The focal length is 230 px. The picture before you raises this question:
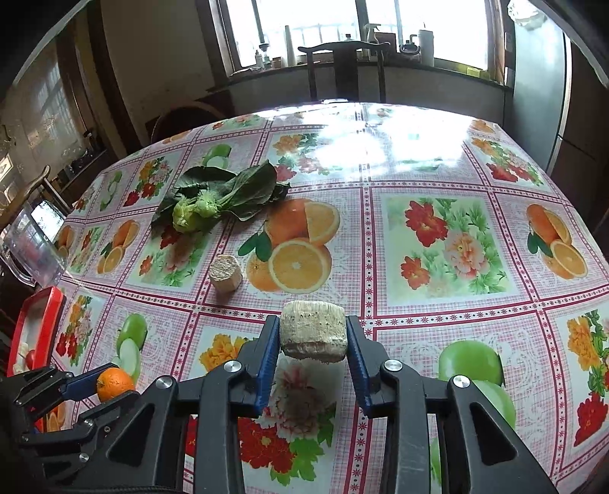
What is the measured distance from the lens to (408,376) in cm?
7.0

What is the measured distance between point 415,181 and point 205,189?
215 mm

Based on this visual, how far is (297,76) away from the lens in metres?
1.010

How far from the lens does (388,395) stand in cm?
6.6

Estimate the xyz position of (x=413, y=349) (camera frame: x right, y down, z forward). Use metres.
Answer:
(0.058, 0.050, 0.118)

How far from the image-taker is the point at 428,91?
36.31 inches

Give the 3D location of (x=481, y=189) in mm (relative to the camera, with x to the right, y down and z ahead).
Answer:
(162, -68, 172)

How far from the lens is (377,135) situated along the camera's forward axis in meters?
0.239

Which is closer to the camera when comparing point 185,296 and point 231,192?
point 185,296

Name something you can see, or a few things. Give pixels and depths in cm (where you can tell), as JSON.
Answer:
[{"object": "dark wooden chair", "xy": [345, 67], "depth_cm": 87.2}, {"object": "clear plastic jug", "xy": [32, 249]}]

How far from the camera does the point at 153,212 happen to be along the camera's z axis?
0.252 meters

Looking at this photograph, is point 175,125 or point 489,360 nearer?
point 489,360

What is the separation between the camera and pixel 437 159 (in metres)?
0.201

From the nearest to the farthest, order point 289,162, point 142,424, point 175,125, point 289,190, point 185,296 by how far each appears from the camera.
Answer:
1. point 142,424
2. point 185,296
3. point 289,190
4. point 289,162
5. point 175,125

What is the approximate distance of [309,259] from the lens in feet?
0.562

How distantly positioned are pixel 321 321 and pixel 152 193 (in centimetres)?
31.1

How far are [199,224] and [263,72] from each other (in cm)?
136.3

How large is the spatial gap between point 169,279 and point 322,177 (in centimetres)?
17.2
